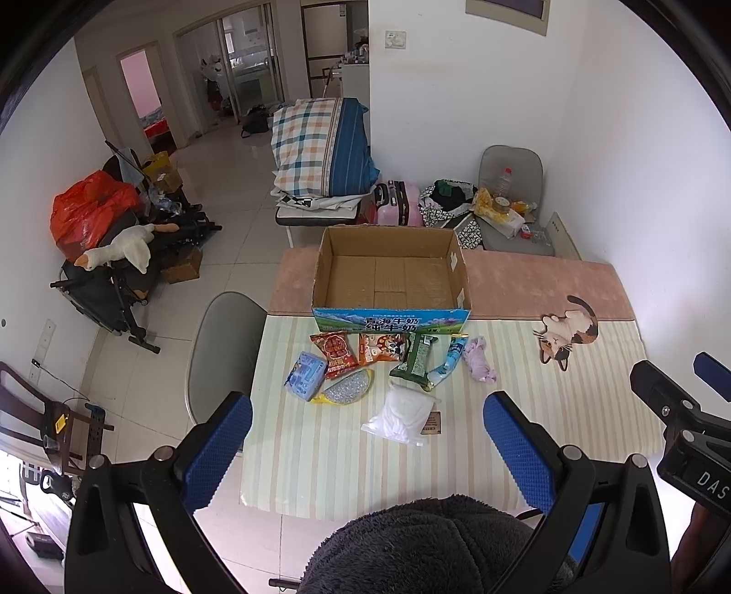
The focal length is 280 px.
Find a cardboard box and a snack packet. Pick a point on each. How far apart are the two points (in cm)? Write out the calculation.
Cardboard box: at (379, 279), depth: about 74.7 cm
Snack packet: at (333, 345), depth: about 61.9 cm
Gap across the image: about 19.4 cm
Depth gap = 74.7 - 61.9 = 12.8 cm
Straight-line distance = sqrt(gap across the image^2 + depth gap^2) = sqrt(19.4^2 + 12.8^2) = 23.2 cm
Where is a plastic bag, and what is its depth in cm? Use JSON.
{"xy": [402, 417], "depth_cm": 50.6}
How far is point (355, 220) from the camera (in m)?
1.363
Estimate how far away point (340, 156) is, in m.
1.214
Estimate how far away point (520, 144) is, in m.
1.110
